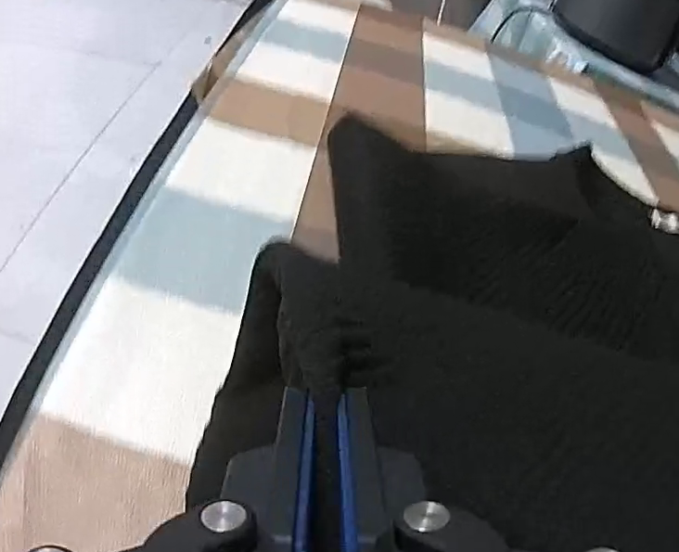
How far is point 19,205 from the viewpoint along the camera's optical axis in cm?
103.7

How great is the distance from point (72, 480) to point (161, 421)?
43 mm

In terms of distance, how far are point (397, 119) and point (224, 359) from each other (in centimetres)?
26.2

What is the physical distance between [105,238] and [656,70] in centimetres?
130.9

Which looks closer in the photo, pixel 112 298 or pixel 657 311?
pixel 112 298

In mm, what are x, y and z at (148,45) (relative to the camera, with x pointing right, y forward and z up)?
(-589, 1612, 712)

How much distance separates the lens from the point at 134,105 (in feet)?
4.524

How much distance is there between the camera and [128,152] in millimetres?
1243

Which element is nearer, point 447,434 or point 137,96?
point 447,434

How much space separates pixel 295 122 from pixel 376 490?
33.1cm

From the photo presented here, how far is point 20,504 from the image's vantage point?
170 mm

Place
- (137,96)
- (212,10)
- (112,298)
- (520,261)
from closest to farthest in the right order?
(112,298)
(520,261)
(137,96)
(212,10)

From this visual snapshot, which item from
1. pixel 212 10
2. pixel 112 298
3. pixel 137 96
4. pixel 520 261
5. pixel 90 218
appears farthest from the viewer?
pixel 212 10

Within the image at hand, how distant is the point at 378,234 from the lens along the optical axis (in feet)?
0.951

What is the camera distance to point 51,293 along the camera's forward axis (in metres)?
0.920

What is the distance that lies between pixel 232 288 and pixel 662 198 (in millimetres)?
406

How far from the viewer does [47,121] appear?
49.26 inches

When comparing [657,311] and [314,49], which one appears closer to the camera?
[657,311]

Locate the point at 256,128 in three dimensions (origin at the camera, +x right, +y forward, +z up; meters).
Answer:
(-0.055, 0.368, 0.097)

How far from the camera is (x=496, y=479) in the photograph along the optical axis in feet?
0.597

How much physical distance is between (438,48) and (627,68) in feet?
2.843

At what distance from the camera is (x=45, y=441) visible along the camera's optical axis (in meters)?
0.189

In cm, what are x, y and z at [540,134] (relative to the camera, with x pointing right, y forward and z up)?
(17.9, 47.8, 12.4)
